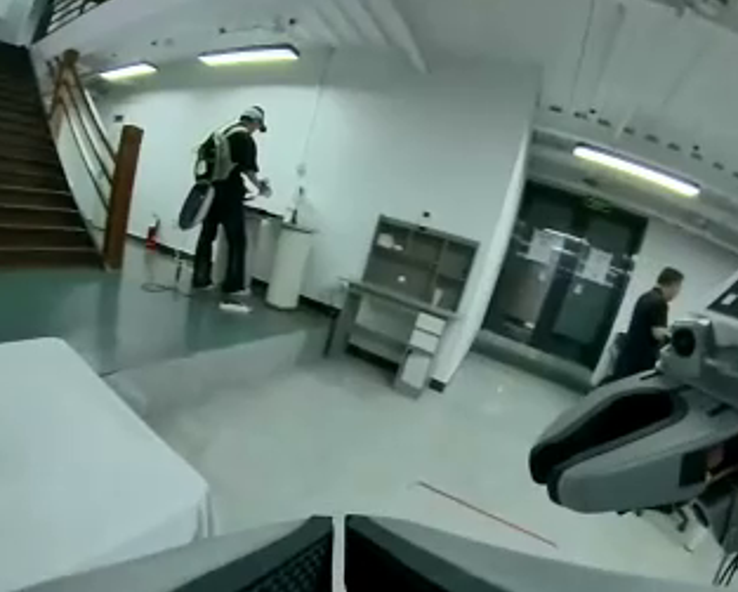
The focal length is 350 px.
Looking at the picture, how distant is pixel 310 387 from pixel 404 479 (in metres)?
0.999

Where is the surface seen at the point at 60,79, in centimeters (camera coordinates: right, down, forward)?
(-380.8, -291.0, 333.8)

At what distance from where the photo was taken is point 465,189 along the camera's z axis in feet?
9.787

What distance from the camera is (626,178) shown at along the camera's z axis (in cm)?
391.6

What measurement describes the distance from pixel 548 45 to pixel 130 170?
356.4cm

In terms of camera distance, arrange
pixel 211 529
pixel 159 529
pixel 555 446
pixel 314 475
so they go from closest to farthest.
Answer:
pixel 555 446 < pixel 159 529 < pixel 211 529 < pixel 314 475

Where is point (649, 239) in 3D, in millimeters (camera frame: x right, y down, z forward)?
(3795, -864, 4227)

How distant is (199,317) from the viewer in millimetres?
2327

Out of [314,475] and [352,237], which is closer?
[314,475]

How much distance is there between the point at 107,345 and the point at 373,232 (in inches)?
92.12

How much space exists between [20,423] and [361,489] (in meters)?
1.438

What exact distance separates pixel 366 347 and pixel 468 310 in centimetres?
98.4

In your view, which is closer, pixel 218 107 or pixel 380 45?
pixel 380 45

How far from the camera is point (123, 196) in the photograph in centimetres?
278.8

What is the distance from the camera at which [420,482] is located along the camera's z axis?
170.3 cm

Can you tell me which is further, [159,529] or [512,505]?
[512,505]

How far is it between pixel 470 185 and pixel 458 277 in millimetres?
788

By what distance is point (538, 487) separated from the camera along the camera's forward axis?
1925 mm

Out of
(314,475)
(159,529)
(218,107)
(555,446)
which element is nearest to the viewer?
(555,446)

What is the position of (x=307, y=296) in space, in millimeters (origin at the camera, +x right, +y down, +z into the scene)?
(-607, -6, 3511)

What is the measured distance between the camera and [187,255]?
406.0 centimetres

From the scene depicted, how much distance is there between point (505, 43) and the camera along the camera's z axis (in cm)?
253.4

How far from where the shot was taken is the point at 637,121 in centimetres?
280.1
